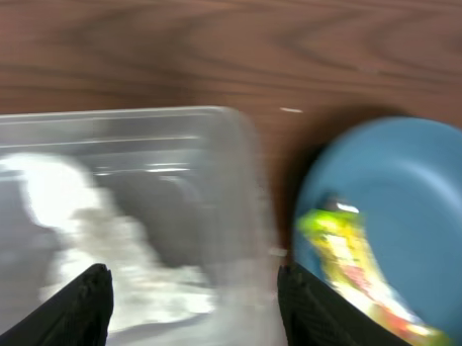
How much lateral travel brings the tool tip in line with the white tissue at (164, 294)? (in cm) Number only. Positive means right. -1.7
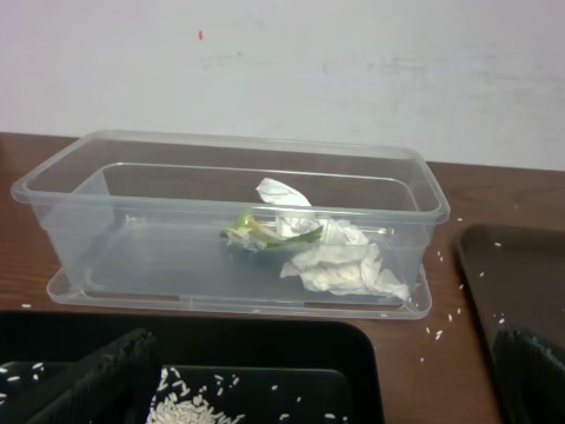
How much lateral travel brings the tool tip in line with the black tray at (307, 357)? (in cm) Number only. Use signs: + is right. -1.2
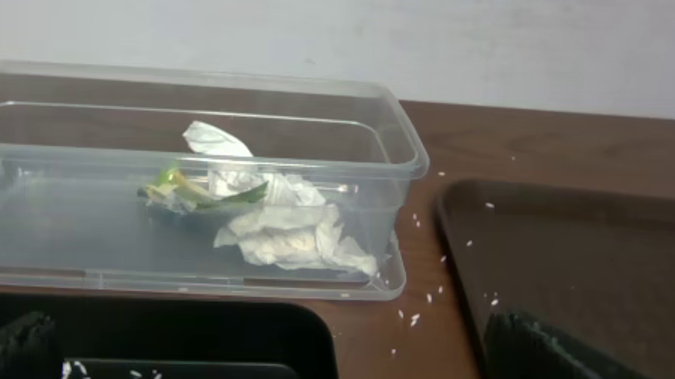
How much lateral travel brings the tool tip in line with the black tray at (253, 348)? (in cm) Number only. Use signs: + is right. -1.0
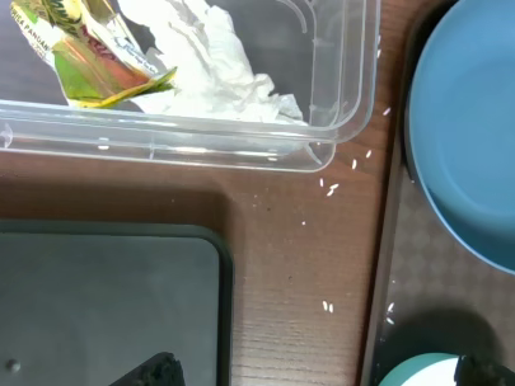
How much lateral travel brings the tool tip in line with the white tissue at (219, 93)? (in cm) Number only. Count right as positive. -5.3
